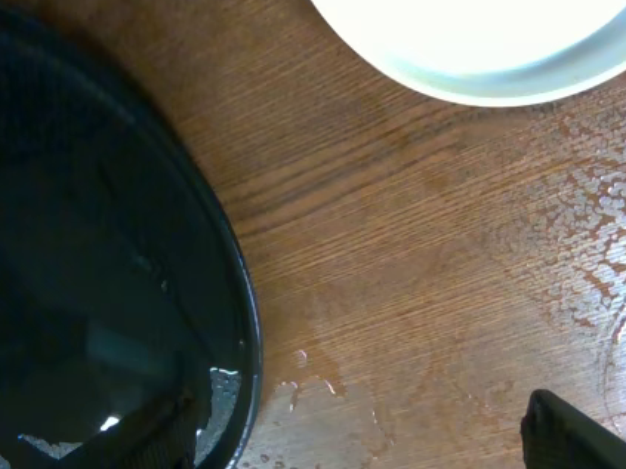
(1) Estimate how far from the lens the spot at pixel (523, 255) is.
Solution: Roughly 238 millimeters from the viewpoint.
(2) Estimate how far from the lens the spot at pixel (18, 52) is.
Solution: Roughly 258 millimeters from the viewpoint.
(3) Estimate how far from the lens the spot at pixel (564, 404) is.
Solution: Roughly 80 millimeters from the viewpoint.
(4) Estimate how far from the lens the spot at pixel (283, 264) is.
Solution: Roughly 268 millimeters from the viewpoint.
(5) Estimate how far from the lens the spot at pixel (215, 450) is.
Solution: Roughly 305 millimeters from the viewpoint.
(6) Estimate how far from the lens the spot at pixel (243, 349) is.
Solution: Roughly 281 millimeters from the viewpoint.
